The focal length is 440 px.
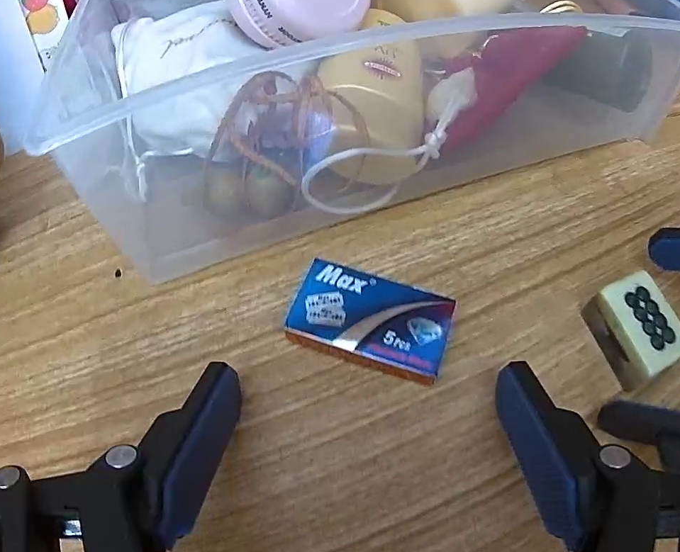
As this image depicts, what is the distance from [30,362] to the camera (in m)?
0.128

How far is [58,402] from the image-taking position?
0.121m

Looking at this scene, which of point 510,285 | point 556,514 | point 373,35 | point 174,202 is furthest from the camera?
point 510,285

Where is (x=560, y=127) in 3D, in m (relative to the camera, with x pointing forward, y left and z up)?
(0.153, -0.089, 0.060)

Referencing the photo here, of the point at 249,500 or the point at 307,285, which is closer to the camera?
the point at 249,500

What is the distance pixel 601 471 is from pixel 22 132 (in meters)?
0.287

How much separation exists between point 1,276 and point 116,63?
0.107 m

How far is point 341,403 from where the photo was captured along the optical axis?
121 mm

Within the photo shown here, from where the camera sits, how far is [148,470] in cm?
7.3

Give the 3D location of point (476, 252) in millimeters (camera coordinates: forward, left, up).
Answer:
(148, -48, 8)

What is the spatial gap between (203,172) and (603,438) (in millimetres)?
141

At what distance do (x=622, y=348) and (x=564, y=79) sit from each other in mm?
95

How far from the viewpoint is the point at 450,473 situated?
109 mm

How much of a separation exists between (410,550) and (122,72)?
0.675 feet

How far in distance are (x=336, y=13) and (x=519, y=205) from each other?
0.105m

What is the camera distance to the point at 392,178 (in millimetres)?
145

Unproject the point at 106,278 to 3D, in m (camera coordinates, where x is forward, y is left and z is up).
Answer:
(0.147, 0.088, -0.002)

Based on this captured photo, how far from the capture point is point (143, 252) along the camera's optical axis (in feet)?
0.425

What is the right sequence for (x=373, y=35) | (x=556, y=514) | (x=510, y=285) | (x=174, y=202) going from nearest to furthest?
(x=556, y=514) → (x=373, y=35) → (x=174, y=202) → (x=510, y=285)

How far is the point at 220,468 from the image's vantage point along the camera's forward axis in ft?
0.366

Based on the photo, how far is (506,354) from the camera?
12.7cm

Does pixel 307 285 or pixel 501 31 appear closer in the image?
pixel 501 31

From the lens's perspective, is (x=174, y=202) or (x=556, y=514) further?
(x=174, y=202)
